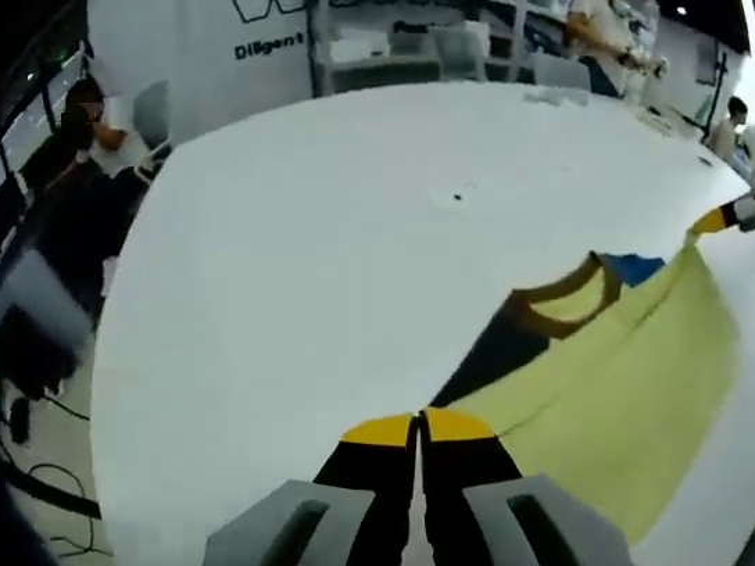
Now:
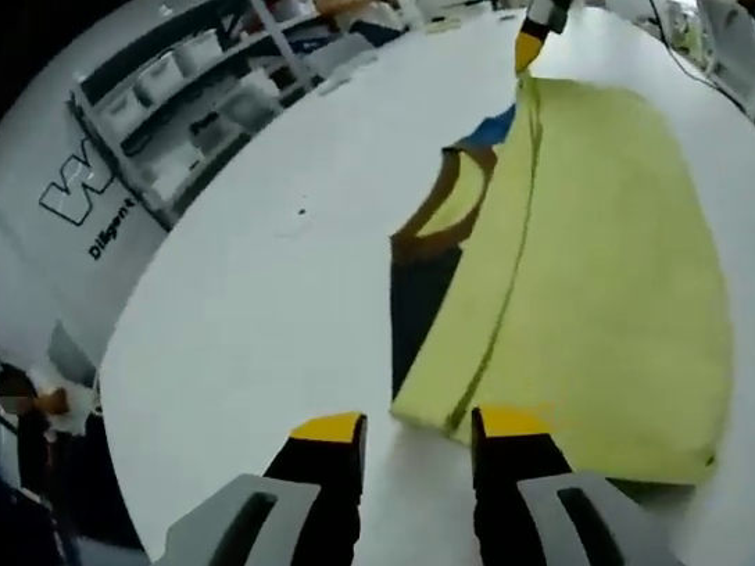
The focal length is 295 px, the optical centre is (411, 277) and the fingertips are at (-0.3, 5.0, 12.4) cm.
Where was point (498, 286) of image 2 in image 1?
[554, 387]
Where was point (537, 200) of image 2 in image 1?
[619, 353]
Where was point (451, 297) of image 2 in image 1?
[518, 375]
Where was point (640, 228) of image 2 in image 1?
[654, 430]
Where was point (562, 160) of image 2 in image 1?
[657, 337]
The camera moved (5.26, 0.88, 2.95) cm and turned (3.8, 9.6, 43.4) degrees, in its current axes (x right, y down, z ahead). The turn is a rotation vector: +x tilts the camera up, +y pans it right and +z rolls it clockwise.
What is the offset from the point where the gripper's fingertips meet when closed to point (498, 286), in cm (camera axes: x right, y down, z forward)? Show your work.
In image 1: (554, 387)
Lens distortion: too large to triangulate
Depth by eye: about 16.3 cm
Right of the camera: about 5.0 cm
Down from the camera: about 0.5 cm
From the fingertips = (right, down, depth) - fingertips = (5.0, 0.5, 16.3) - (-0.3, 5.0, 12.4) = (5.3, -4.5, 3.9) cm
Would closing now pinch that exact spot? no
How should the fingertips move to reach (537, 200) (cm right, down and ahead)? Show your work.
In image 1: (619, 353)
Lens distortion: too large to triangulate
Depth by eye: about 19.3 cm
Right of the camera: about 9.0 cm
Down from the camera: about -5.5 cm
From the fingertips = (right, down, depth) - fingertips = (9.0, -5.5, 19.3) - (-0.3, 5.0, 12.4) = (9.3, -10.5, 6.9) cm
Would closing now pinch that exact spot? no
